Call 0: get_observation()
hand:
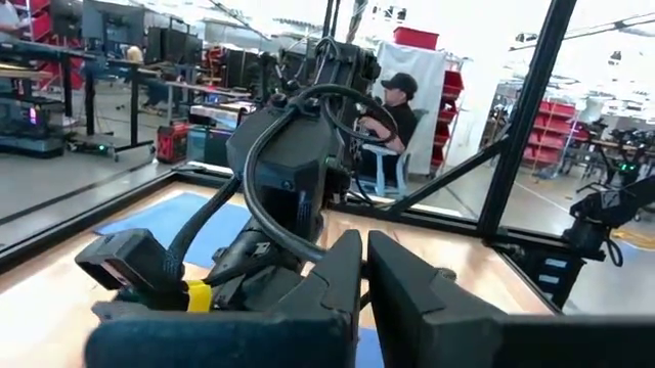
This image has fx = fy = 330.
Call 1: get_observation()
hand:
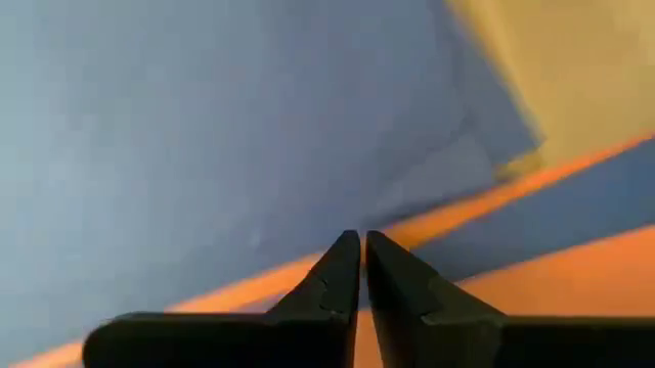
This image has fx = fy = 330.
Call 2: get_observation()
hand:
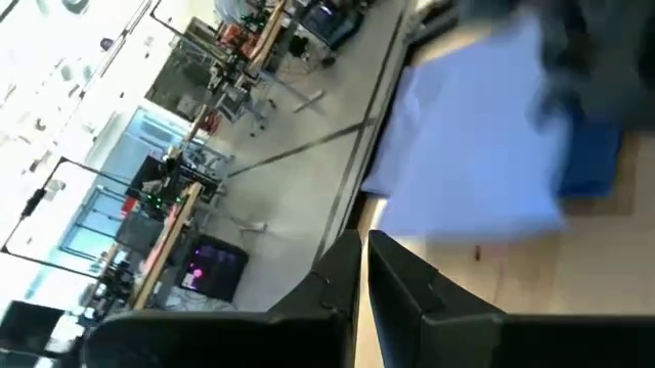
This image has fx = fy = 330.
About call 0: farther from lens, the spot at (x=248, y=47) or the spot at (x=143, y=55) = spot at (x=248, y=47)
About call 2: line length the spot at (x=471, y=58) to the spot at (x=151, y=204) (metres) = 3.71
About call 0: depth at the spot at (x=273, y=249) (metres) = 0.24
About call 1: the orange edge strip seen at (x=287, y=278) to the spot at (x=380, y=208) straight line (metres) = 0.04
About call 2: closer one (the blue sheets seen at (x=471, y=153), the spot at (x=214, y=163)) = blue sheets seen at (x=471, y=153)
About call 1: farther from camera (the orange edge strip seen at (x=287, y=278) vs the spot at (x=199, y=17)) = spot at (x=199, y=17)
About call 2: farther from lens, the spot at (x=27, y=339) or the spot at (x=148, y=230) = spot at (x=148, y=230)
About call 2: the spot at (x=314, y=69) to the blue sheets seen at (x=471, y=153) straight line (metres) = 4.31
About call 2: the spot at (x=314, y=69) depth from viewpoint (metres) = 4.40
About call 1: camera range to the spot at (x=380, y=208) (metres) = 0.11
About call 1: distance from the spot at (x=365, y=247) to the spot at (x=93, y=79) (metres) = 0.15
